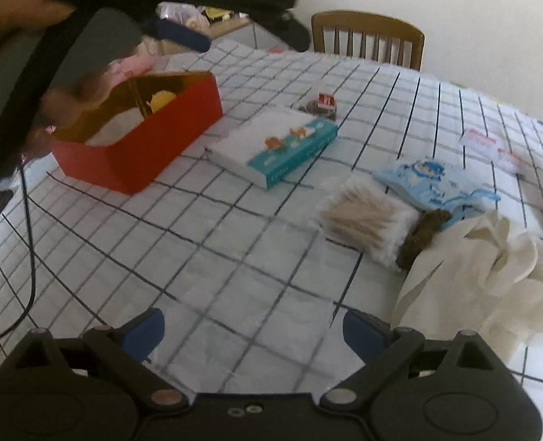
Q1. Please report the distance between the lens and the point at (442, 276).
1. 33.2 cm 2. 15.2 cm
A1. 2

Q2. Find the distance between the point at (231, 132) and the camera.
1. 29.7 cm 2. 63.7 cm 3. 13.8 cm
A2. 1

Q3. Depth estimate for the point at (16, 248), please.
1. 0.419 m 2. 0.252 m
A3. 2

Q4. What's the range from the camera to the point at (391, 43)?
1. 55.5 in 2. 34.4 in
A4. 2

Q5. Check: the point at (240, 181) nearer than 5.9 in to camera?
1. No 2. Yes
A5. 1

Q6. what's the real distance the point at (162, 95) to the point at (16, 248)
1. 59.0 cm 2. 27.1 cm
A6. 2

